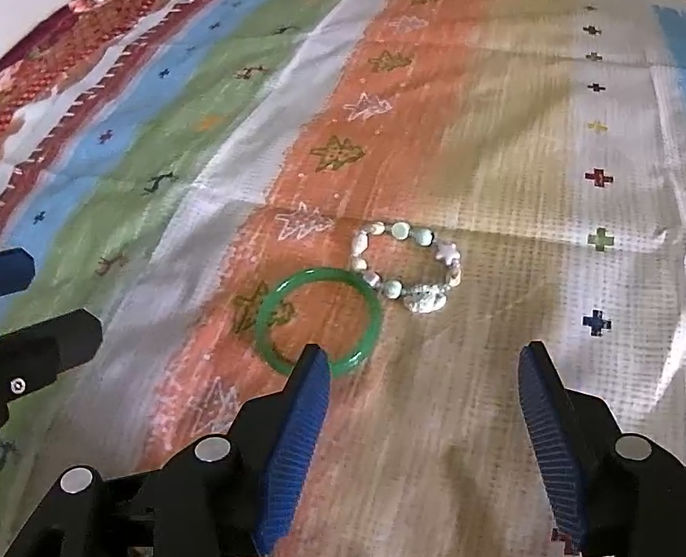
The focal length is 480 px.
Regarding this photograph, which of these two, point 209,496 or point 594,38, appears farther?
point 594,38

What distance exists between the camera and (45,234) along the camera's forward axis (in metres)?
0.376

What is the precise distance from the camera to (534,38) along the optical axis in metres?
0.400

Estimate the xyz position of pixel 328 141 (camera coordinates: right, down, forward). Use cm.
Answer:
(-1.3, -10.5, 36.5)

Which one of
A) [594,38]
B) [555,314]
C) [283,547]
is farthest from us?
[594,38]

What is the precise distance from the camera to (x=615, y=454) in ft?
0.229

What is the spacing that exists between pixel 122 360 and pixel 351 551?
0.179 meters

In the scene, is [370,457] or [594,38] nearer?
[370,457]

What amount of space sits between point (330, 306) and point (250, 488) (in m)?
0.206

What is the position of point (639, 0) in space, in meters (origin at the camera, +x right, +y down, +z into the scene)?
(0.343, -0.335, 0.426)

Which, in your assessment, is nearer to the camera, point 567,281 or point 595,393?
point 595,393

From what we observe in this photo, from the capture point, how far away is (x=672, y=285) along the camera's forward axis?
228 millimetres

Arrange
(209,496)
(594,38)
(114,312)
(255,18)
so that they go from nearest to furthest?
(209,496)
(114,312)
(594,38)
(255,18)

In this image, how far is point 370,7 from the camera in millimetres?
490

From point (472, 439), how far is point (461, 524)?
4.3 centimetres

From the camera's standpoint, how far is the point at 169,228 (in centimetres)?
34.3

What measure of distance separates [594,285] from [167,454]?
25.7cm

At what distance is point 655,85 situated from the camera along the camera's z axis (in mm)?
329

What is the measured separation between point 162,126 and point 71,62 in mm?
353

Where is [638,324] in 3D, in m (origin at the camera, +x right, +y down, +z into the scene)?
(0.157, 0.027, 0.224)

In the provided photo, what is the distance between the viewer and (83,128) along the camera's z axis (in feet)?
1.553

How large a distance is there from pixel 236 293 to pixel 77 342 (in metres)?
0.162

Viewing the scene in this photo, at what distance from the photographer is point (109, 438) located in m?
0.253
